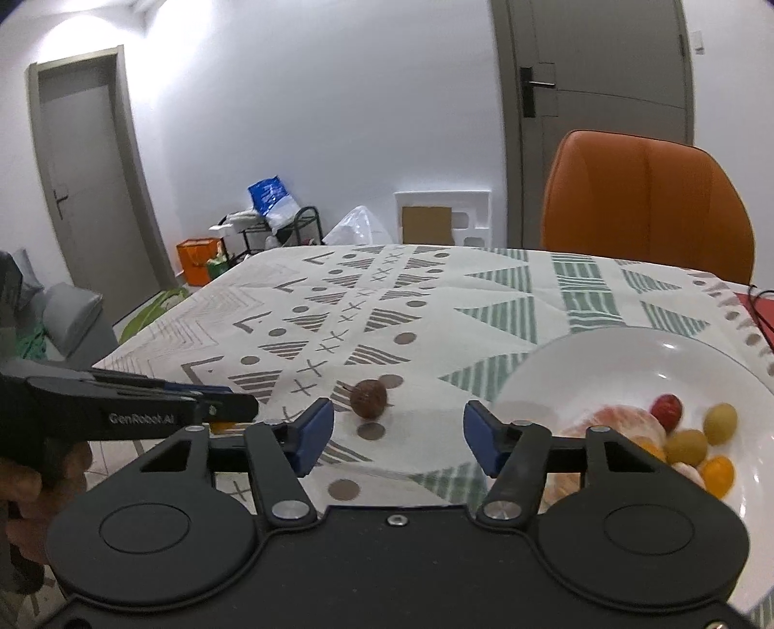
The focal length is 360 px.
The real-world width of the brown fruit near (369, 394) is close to twenty-four millimetres.
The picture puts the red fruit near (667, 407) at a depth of one hundred seventy-two millimetres.
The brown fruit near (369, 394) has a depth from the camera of two hundred thirty-two millimetres.
